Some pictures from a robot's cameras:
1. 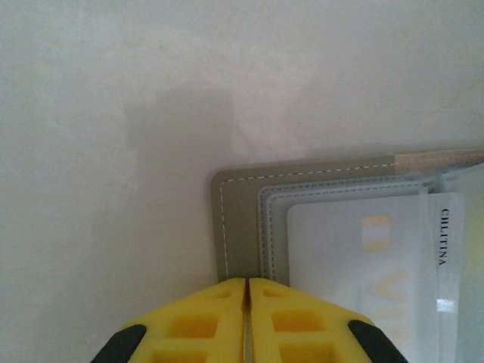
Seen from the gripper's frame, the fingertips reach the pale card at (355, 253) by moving 3.4 centimeters to the right, 1.0 centimeters up and 0.6 centimeters forward.
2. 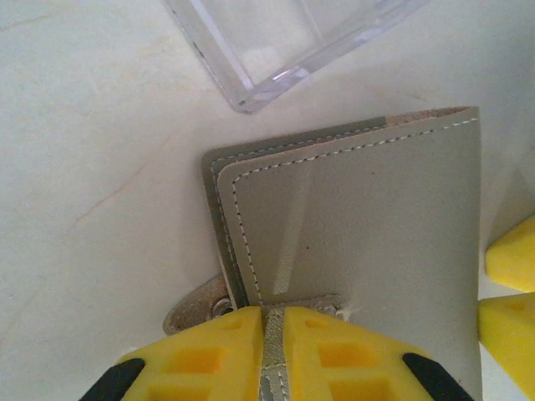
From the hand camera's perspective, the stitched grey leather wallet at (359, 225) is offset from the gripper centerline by 2.8 centimeters up.
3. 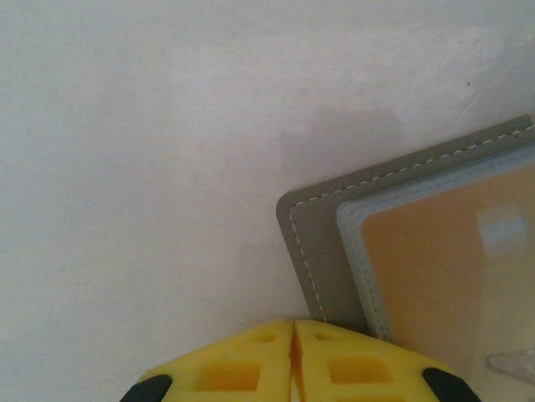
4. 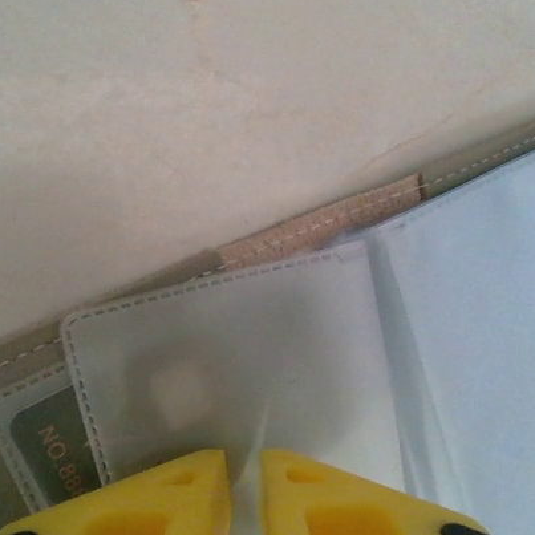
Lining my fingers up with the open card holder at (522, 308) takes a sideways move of 6.2 centimeters to the right.
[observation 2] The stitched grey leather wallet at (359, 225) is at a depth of 8.8 centimeters.
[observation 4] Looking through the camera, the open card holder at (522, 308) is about 11.4 centimeters away.
